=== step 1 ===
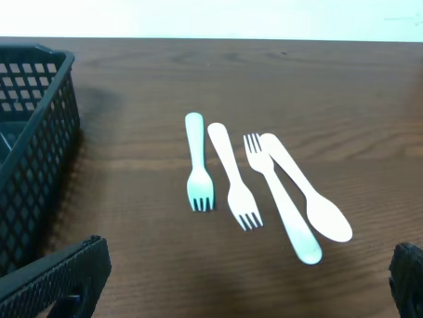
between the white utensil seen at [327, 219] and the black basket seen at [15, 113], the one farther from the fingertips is the black basket.
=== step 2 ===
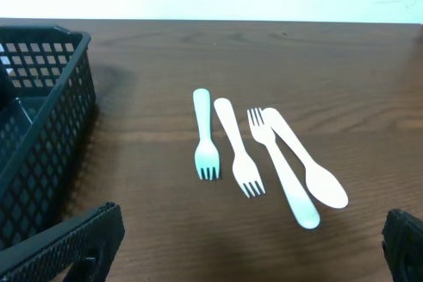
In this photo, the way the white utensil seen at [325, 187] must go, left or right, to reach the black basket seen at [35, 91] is left.
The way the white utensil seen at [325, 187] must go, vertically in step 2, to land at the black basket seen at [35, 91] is up.
